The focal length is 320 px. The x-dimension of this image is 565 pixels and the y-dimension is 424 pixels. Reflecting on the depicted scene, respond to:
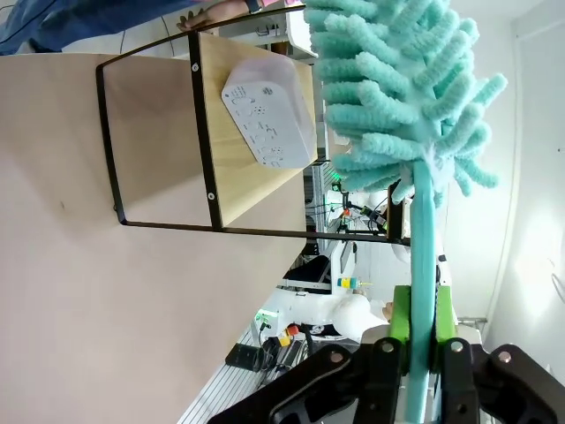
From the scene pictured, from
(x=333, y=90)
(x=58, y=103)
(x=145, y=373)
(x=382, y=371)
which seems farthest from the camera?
(x=145, y=373)

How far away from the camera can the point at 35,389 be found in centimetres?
22.9

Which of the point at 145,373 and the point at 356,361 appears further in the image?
the point at 145,373

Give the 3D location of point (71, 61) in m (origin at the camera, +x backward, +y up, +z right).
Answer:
(-0.275, 0.196, -0.256)

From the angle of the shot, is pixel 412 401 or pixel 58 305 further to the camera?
pixel 58 305

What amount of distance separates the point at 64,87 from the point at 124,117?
0.12 metres

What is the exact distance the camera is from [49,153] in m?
0.27

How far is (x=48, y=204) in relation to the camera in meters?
0.27

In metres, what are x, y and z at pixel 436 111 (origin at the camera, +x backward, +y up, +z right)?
(-0.113, 0.047, 0.059)

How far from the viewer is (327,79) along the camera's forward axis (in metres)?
0.13

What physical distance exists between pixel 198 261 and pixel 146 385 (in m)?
0.28

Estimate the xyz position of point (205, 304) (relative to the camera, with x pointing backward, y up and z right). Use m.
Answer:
(-0.673, -0.167, -0.185)

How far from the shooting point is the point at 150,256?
1.561ft

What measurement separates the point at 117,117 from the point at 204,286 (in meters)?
0.41

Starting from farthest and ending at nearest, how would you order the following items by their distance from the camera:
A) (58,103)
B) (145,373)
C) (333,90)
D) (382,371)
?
(145,373), (58,103), (333,90), (382,371)

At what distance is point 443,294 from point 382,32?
0.12 meters

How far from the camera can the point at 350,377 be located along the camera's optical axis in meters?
0.10

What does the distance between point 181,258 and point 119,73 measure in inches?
13.70

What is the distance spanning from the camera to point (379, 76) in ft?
0.37

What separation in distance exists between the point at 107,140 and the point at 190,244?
0.30 m

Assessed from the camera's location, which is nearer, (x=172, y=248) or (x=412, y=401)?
(x=412, y=401)

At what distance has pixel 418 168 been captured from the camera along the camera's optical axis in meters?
0.12

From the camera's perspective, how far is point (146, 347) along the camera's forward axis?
0.45 meters
